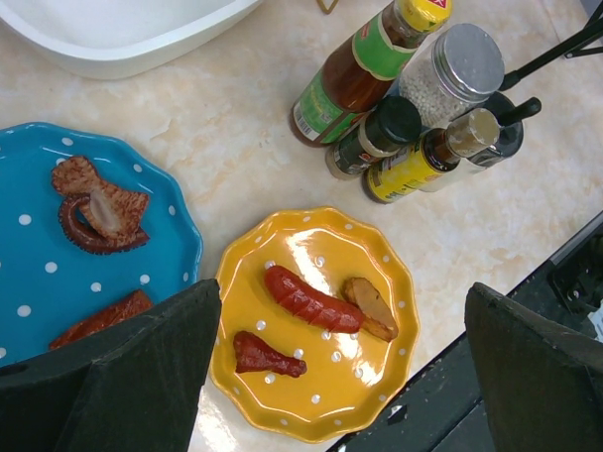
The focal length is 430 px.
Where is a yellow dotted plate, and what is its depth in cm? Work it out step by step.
Position in the image: (320, 405)
Edge pixels: (307, 441), (325, 208)
Span in the image = √((325 - 307)² + (441 - 208)²) = 234 px
True span ≈ 19.6 cm
Distance from the camera = focal length × true span / span in the image = 430 × 19.6 / 234 = 36.0 cm
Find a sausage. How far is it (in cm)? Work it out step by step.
Position in the image: (323, 311)
Edge pixels: (265, 278), (358, 329)
Span in the image = √((358 - 265)² + (329 - 278)²) = 106 px
True span ≈ 9.0 cm
Distance from the camera = focal length × true span / span in the image = 430 × 9.0 / 106 = 36.5 cm
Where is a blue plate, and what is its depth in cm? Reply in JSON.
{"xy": [5, 282], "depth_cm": 29.0}
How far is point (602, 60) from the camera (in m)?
0.64
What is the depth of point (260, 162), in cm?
39.1
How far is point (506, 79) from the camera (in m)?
0.53
